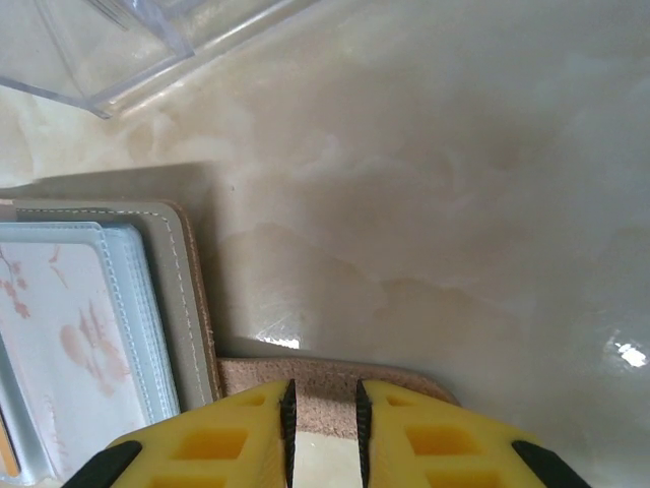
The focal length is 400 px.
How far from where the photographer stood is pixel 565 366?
7.7 cm

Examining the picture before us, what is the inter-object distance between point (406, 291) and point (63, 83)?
3.81 inches

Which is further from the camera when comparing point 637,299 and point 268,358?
point 268,358

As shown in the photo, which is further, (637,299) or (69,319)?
(69,319)

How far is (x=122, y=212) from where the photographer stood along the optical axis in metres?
0.091

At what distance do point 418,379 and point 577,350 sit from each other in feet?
0.103

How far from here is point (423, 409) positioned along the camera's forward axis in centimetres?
7.4

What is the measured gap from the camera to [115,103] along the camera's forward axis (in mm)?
94

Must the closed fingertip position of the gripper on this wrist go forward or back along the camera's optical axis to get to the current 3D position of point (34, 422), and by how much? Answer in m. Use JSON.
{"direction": "forward", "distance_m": 0.029}

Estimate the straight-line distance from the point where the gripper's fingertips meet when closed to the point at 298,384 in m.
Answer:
0.009

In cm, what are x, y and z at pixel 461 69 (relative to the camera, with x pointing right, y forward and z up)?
(2.4, 6.9, 3.1)

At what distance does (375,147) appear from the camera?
77 millimetres

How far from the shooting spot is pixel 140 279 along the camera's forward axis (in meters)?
0.090

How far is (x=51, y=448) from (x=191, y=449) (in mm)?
91

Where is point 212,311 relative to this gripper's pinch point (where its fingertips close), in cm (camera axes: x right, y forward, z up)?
(-2.9, 0.9, 1.9)

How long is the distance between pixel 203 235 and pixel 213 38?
0.043m

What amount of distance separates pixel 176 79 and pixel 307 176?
3.7 cm

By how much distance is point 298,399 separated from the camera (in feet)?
0.330

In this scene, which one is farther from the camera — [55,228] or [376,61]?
[55,228]

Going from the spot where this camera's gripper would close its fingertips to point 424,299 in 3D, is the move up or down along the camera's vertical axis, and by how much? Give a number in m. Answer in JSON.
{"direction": "up", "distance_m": 0.025}

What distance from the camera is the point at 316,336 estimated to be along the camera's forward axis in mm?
94

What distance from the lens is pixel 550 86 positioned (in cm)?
6.5

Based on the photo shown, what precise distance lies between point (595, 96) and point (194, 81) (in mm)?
76

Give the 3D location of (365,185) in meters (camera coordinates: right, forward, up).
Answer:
(0.008, 0.080, 0.013)

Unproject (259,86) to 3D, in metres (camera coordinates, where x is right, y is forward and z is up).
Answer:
(-0.013, 0.082, 0.033)
